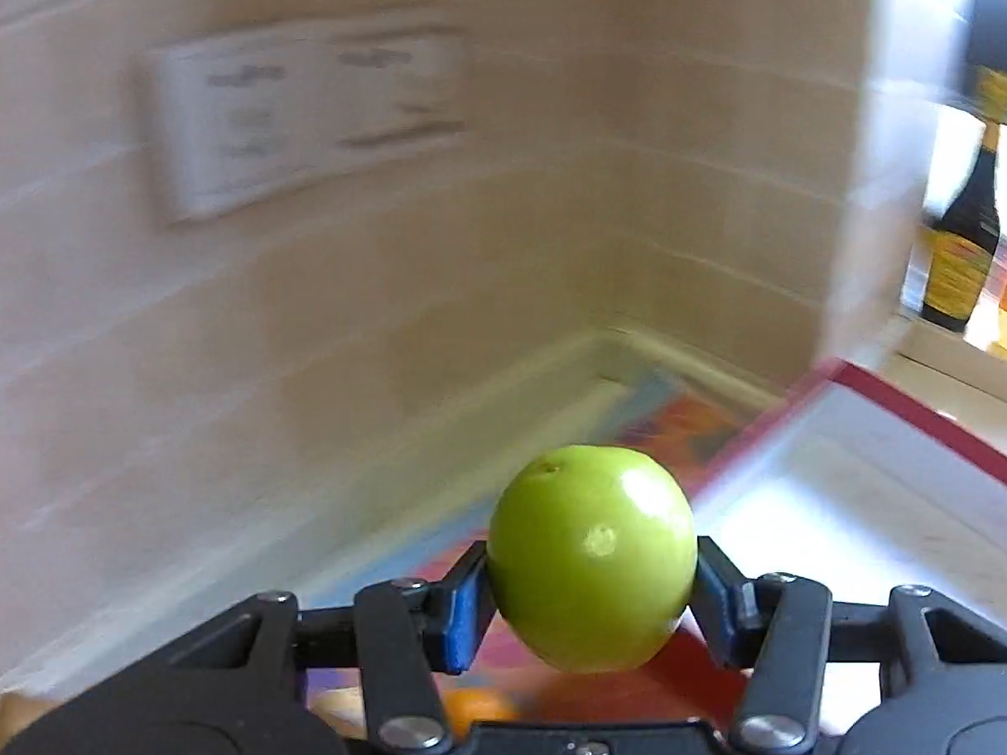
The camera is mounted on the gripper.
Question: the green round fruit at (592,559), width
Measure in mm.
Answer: ~43 mm

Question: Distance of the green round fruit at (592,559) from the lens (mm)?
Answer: ~116 mm

